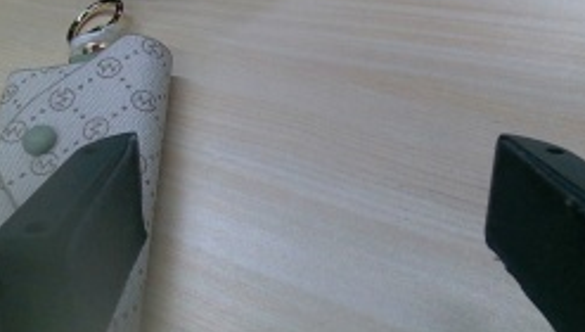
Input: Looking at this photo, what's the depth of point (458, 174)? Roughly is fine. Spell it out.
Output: One hundred sixty millimetres.
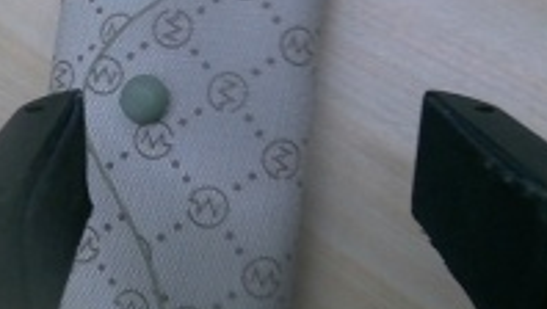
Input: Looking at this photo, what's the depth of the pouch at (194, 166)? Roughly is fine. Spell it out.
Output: One hundred twenty-five millimetres.
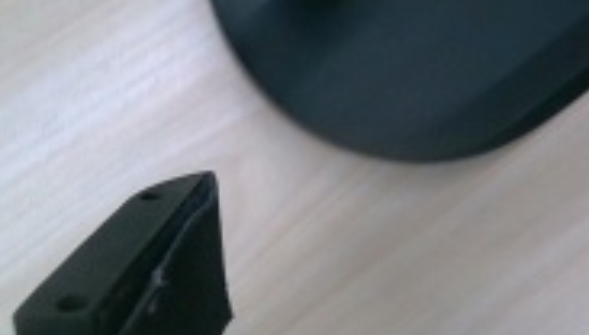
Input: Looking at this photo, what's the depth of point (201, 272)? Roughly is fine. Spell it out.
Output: Ninety-three millimetres.
